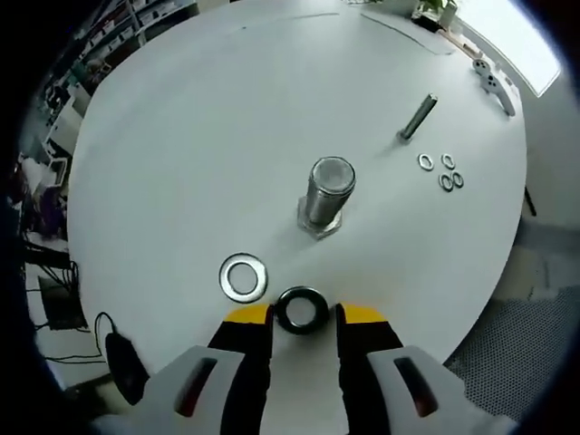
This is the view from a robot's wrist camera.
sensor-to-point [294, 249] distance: 13.1 centimetres
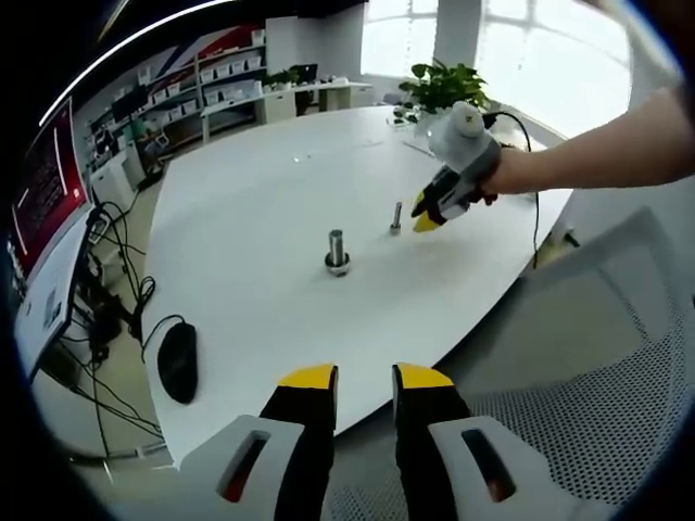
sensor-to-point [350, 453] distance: 18.1 centimetres
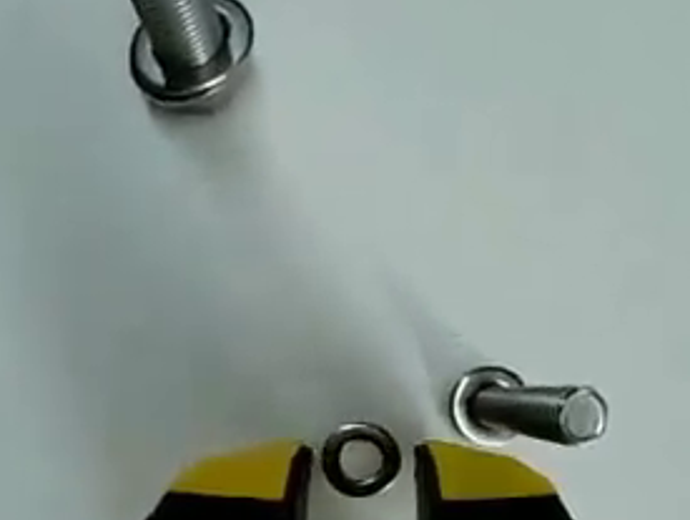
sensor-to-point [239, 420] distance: 12.8 centimetres
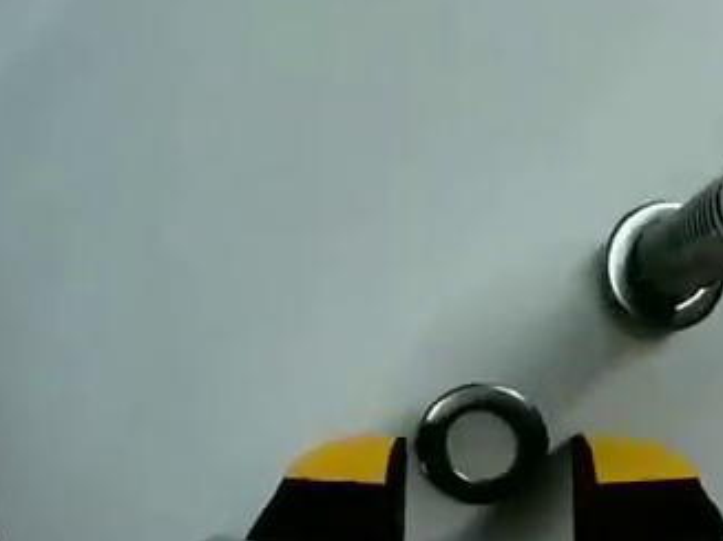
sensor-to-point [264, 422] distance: 14.1 centimetres
